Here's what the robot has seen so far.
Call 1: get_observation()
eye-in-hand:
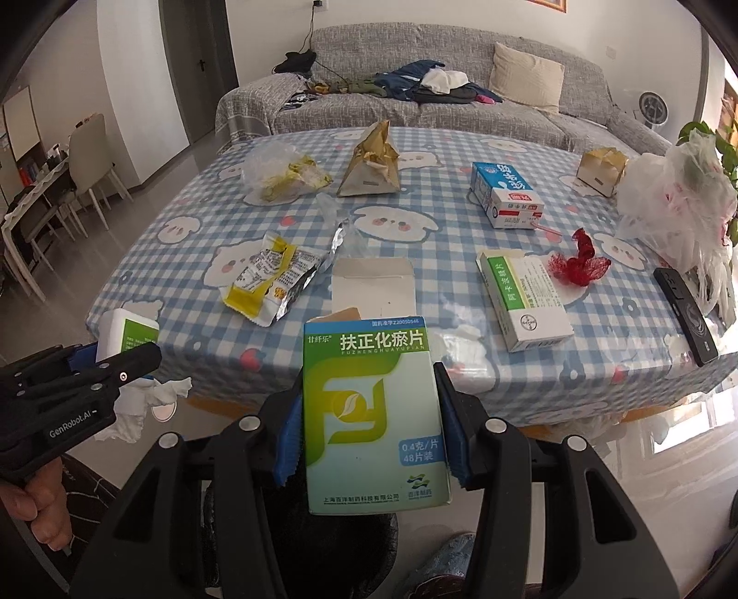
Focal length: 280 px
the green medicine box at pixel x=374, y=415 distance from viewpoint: 91 millimetres
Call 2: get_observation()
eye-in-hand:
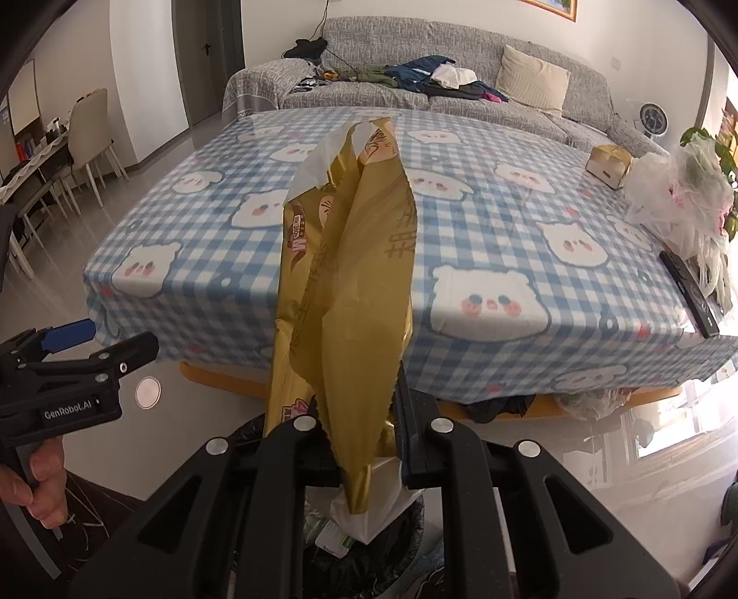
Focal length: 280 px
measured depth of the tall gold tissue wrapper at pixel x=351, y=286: 68 millimetres
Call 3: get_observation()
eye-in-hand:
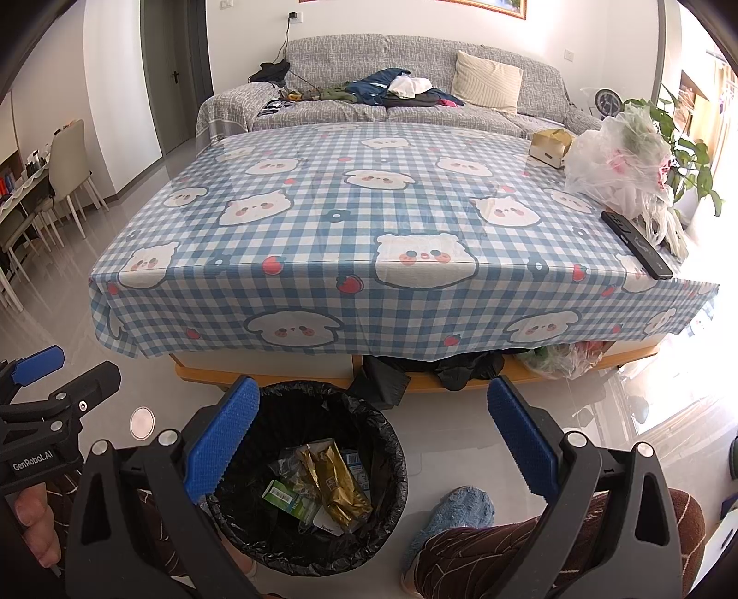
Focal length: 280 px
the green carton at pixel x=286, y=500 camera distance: 403 millimetres
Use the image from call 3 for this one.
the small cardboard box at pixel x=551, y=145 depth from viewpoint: 492 millimetres
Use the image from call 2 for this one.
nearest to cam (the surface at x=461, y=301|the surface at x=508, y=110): The surface at x=461, y=301
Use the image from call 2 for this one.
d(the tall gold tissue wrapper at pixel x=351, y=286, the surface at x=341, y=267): 7 millimetres
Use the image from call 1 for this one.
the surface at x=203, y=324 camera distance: 245 millimetres
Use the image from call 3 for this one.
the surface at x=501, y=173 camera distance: 445 millimetres
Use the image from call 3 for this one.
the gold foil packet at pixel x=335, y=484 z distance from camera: 399 millimetres
